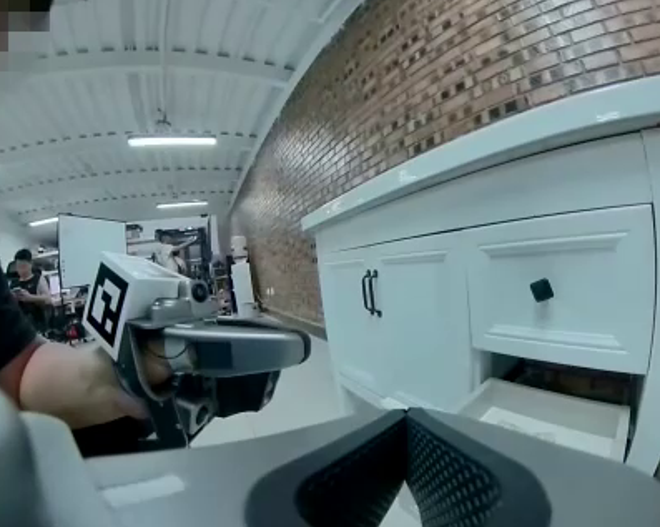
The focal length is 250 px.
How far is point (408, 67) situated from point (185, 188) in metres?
5.032

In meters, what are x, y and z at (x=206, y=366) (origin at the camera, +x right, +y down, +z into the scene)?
(-0.091, 0.071, 0.174)

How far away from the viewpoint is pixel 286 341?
18.0cm

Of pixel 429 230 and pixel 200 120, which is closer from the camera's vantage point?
pixel 429 230

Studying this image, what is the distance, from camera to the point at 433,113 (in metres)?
0.928

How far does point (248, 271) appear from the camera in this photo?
4381 mm

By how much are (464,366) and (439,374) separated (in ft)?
0.257

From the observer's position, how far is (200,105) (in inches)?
126.68

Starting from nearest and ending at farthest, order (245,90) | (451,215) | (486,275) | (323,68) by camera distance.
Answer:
(486,275)
(451,215)
(323,68)
(245,90)

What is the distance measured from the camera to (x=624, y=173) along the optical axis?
158 millimetres

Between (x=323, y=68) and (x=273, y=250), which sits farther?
(x=273, y=250)

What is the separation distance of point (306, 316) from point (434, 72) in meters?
2.280

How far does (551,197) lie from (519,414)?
1.258 ft

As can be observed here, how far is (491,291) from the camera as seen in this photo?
348 mm

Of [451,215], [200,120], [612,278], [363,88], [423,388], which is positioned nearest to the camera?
[612,278]

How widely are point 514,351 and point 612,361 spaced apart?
0.498 feet

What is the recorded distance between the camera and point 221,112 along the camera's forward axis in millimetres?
3398

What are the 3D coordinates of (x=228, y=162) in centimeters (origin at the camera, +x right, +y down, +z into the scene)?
(-194.7, -187.9, 472.7)

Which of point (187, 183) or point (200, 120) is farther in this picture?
point (187, 183)

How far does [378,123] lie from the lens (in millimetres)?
1272

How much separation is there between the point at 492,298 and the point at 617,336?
0.197m

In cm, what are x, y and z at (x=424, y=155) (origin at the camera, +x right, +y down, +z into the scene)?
(15.9, -19.8, 41.3)

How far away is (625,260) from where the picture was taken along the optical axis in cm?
16.3
